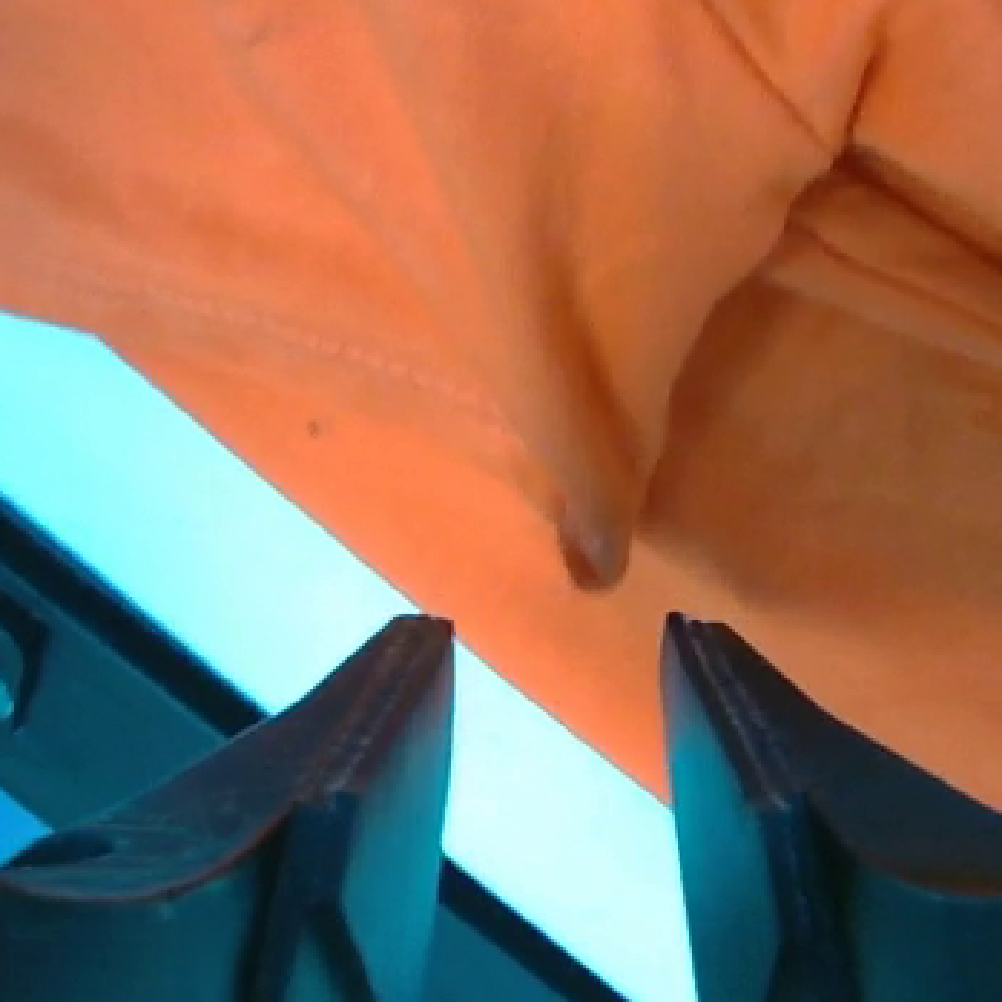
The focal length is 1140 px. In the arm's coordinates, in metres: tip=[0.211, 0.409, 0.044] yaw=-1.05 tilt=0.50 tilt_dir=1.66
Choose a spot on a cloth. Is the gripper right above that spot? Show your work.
Cloth: pixel (368, 139)
Where the gripper would land: (584, 554)
Offset right in the image: about -0.031 m
Offset up in the image: about 0.054 m
Image right, in the arm's axes = (cos(yaw), sin(yaw)) = (cos(-1.05), sin(-1.05)) = (0.498, -0.867)
Image up, in the arm's axes = (-sin(yaw), cos(yaw)) = (0.867, 0.498)
Move = offset right * image right + offset up * image up = -0.031 * (0.498, -0.867) + 0.054 * (0.867, 0.498) = (0.031, 0.054) m
Goal = tip + move = (0.211, 0.409) + (0.031, 0.054) = (0.242, 0.463) m
Distance to move = sqrt(0.031^2 + 0.054^2) = 0.062 m
Lined up (within 0.02 m)? 0.062 >= 0.02, so no
